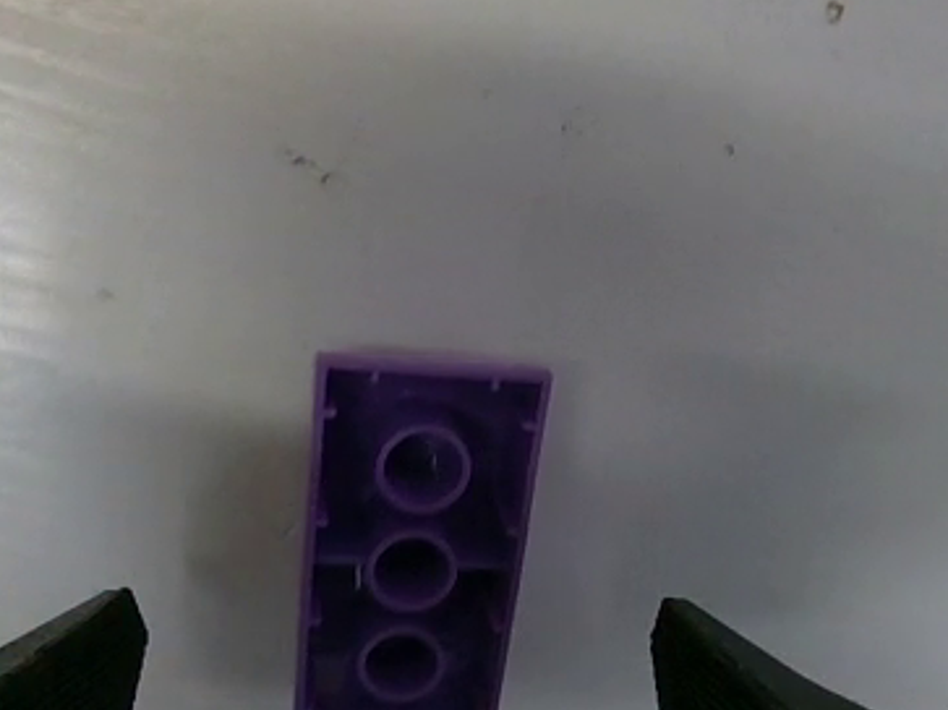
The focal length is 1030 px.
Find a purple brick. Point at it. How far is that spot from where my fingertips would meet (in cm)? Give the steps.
Where the fingertips would meet: at (391, 613), depth ≈ 14.9 cm
Purple brick: at (426, 439), depth ≈ 15.2 cm
Forward = object depth - fingertip depth = 15.2 - 14.9 = 0.3 cm
Right of the fingertips ≈ 0.5 cm
Down from the fingertips ≈ -2.5 cm
Distance = √(forward² + right² + down²) = √(0.3² + 0.5² + (-2.5)²) = 2.6 cm
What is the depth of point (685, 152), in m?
0.15
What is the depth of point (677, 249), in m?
0.15
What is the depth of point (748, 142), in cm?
14.9
